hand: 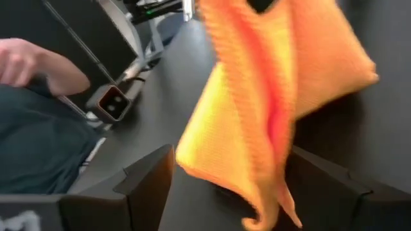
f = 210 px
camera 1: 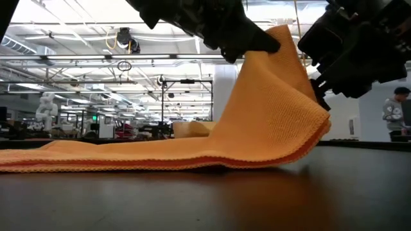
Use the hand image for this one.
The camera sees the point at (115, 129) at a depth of 31.0 cm.
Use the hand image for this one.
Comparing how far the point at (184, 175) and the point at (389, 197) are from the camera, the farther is the point at (184, 175).
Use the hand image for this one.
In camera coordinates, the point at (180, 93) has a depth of 30.3 cm.
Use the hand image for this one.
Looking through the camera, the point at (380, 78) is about 18.7 cm away.
